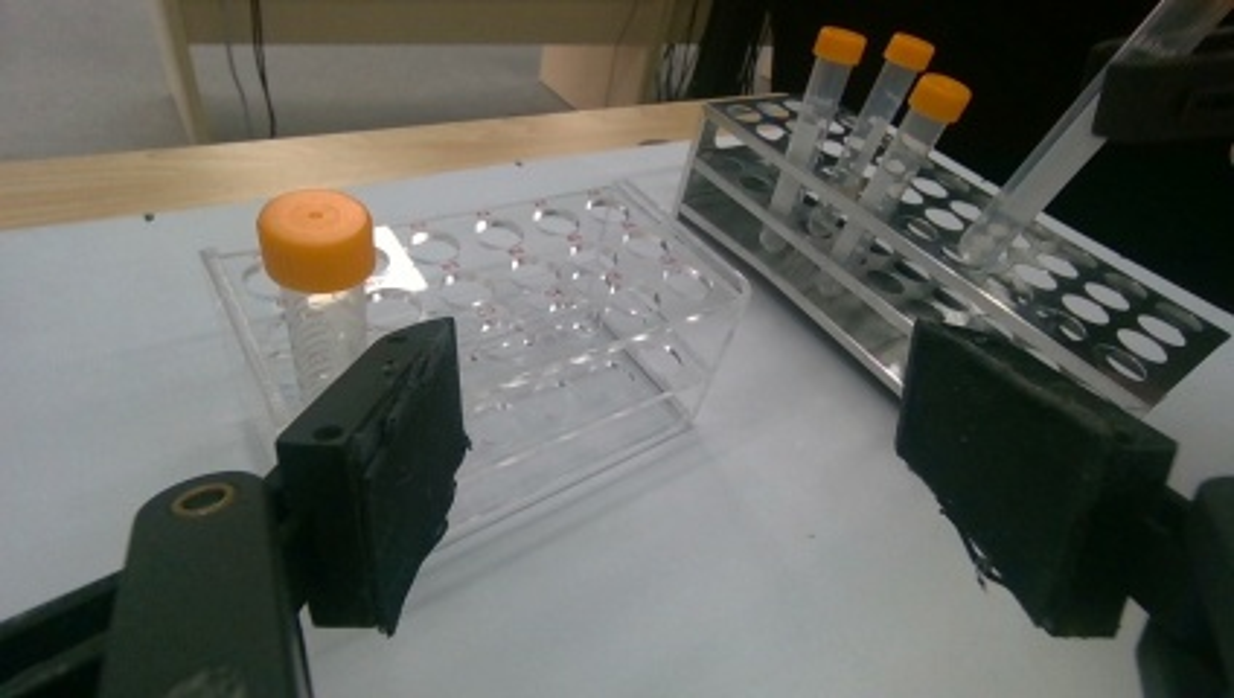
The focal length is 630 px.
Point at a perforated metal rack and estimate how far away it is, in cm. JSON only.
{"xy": [1089, 318], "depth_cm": 25.1}
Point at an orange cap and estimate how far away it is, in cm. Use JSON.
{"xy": [315, 225], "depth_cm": 11.9}
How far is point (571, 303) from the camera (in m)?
0.201
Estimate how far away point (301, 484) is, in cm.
6.5
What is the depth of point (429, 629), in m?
0.185
